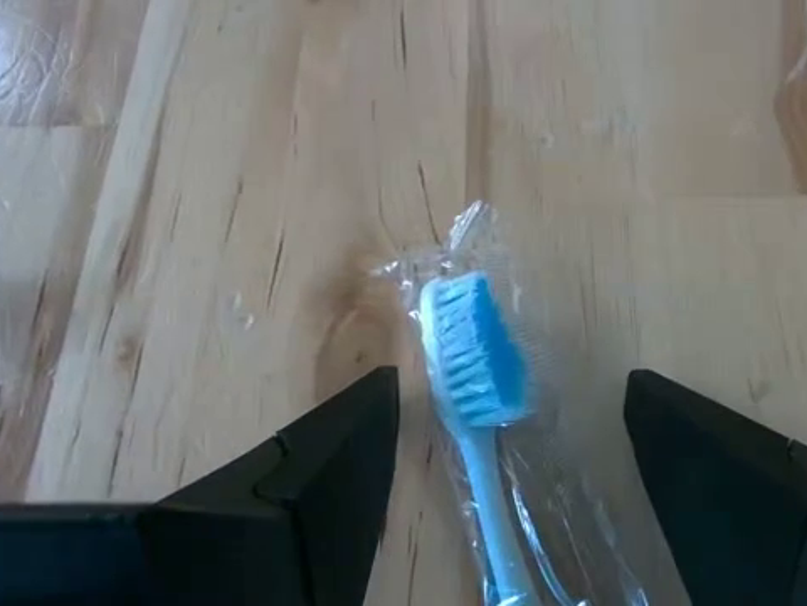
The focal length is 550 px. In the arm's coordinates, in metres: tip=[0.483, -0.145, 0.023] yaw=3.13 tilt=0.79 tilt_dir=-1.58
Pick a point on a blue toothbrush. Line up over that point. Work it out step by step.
Blue toothbrush: pixel (474, 364)
Going straight down, the gripper lands at: (514, 402)
Gap right in the picture ≈ -0.008 m
Gap up in the picture ≈ 0.004 m
Picture right, in the arm's axes = (cos(yaw), sin(yaw)) = (cos(3.13), sin(3.13)) = (-1.000, 0.012)
Picture up, in the arm's axes = (-sin(yaw), cos(yaw)) = (-0.012, -1.000)
Move = gap right × picture right + gap up × picture up = -0.008 × (-1.000, 0.012) + 0.004 × (-0.012, -1.000) = (0.008, -0.004) m
New position = tip + move = (0.483, -0.145) + (0.008, -0.004) = (0.491, -0.149) m
Distance to move = √(0.008² + (-0.004)²) = 0.009 m
Lined up before the move (within 0.02 m)? 0.009 < 0.02, so yes
